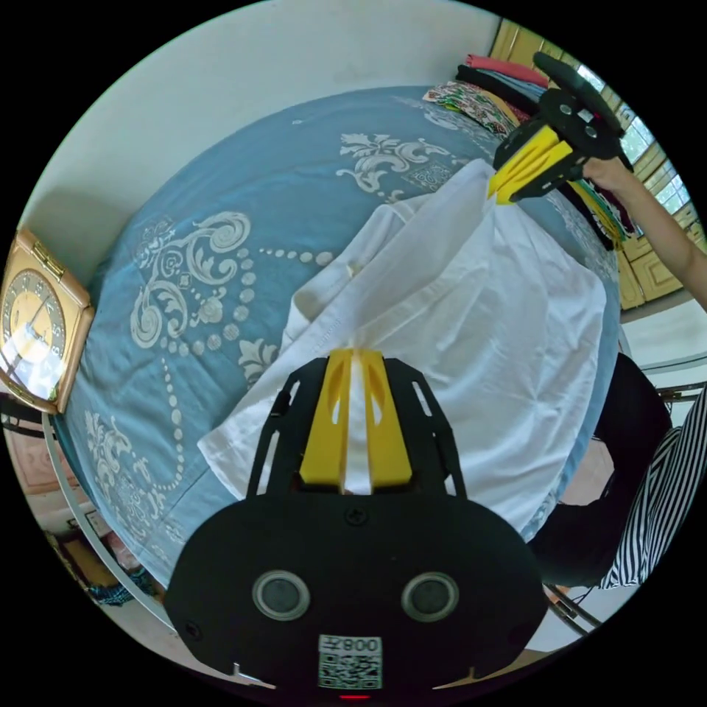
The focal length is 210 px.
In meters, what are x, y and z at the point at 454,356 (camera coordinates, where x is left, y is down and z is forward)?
(-0.125, -0.003, 0.247)

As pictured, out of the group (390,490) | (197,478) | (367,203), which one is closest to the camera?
(390,490)

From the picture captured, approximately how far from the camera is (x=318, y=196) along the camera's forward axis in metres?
0.270

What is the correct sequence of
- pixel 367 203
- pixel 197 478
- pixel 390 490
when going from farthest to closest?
pixel 367 203, pixel 197 478, pixel 390 490

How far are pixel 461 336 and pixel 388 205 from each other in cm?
22.2

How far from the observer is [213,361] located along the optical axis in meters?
0.237

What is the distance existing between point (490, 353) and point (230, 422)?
347 mm

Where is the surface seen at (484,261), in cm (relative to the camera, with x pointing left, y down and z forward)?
(-19.7, -15.2, 26.3)

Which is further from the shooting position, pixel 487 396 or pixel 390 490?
pixel 487 396

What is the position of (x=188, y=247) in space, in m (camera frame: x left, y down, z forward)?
(0.291, -0.192, 0.253)

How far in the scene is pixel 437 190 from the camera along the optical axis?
0.284 meters

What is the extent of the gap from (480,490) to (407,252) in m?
0.342

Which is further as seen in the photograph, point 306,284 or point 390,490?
point 306,284

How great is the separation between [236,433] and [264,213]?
32.7 cm

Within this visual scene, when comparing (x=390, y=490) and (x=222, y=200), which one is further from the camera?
(x=222, y=200)

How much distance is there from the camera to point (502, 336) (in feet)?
0.820

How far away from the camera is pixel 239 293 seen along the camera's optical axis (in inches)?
9.79

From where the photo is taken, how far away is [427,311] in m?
0.261

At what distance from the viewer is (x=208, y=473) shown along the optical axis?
0.218 m

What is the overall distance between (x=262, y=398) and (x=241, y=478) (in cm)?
10.3

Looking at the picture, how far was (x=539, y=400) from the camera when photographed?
9.28 inches

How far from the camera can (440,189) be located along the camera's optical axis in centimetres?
27.2

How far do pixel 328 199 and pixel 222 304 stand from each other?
0.228 m
